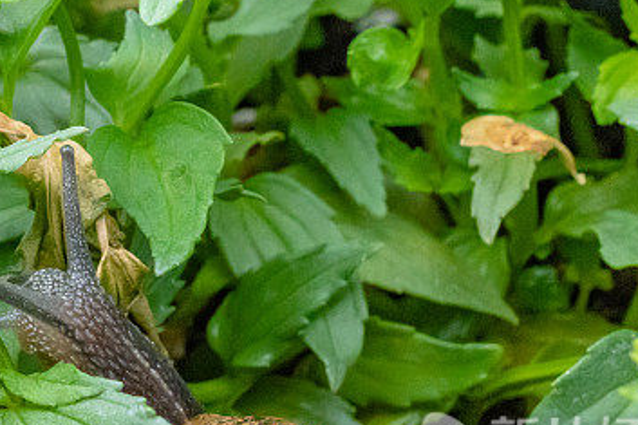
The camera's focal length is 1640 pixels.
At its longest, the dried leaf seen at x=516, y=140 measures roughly 1.4 cm.
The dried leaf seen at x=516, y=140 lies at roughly 18.5 cm from the camera.
